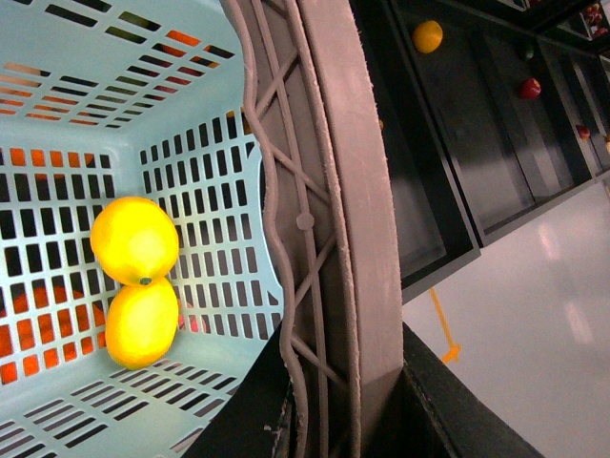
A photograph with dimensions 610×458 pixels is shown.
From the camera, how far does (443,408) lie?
0.210 feet

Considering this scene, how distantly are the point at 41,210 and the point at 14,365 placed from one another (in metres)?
0.12

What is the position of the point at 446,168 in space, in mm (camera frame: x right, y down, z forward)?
(312, -142, 834)

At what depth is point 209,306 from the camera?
319 millimetres

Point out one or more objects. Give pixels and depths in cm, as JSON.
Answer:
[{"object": "basket handle", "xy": [349, 191], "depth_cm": 6.7}]

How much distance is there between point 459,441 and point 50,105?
12.11 inches

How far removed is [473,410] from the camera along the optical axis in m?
0.06

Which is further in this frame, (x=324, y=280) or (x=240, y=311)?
(x=240, y=311)

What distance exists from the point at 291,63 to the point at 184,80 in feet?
0.74

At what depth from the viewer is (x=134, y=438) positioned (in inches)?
9.04

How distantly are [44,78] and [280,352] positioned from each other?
0.824 ft

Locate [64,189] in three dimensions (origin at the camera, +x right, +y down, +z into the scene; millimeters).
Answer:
(-193, -35, 302)

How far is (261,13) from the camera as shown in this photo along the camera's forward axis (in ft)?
0.24

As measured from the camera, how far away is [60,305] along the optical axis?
0.29m

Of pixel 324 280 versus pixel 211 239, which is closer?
pixel 324 280

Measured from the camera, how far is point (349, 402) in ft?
0.23

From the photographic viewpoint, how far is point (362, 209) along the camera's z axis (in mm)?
69
